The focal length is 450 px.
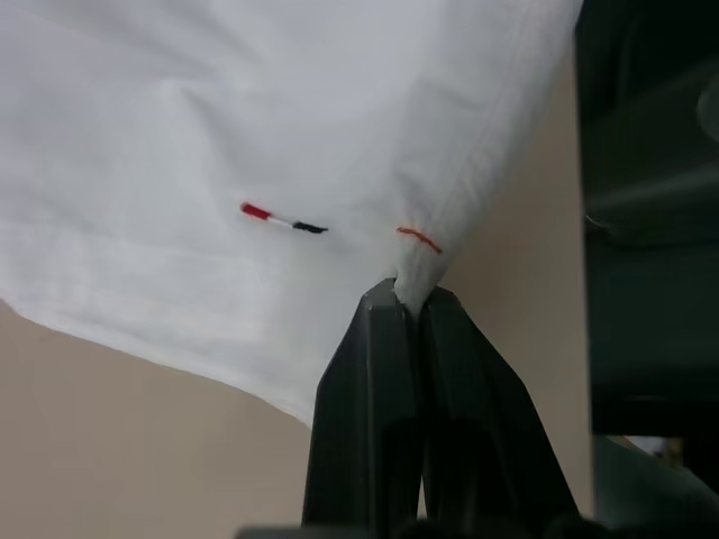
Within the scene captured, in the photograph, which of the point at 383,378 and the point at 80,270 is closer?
the point at 383,378

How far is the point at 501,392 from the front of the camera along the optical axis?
0.216 ft

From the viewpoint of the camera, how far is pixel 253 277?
0.462 ft

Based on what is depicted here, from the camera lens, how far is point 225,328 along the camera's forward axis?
14.0 cm

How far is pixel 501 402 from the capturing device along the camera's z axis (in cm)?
6.4

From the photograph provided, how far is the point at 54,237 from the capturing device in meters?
0.16

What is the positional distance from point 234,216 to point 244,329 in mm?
37

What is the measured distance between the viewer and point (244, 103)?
5.84 inches

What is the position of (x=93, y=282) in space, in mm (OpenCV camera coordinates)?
(-93, 3, 154)

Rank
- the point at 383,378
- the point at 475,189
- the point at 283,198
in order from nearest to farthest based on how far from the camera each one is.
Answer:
the point at 383,378
the point at 475,189
the point at 283,198

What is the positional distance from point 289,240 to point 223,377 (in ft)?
0.16

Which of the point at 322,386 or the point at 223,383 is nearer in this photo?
the point at 322,386

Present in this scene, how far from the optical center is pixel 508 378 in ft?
0.22

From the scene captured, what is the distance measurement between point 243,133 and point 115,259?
0.208 feet

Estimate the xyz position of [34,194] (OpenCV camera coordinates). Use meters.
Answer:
(-0.119, -0.029, 0.160)

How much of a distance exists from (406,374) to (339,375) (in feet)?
0.03

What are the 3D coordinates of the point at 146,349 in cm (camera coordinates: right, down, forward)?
(-7.2, 2.6, 15.0)

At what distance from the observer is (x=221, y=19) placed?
151 millimetres

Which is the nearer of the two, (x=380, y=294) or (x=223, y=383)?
(x=380, y=294)

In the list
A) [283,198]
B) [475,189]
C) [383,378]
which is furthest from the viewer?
[283,198]

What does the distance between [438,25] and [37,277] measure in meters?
0.16

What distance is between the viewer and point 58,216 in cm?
15.9

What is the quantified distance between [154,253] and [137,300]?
0.056 feet
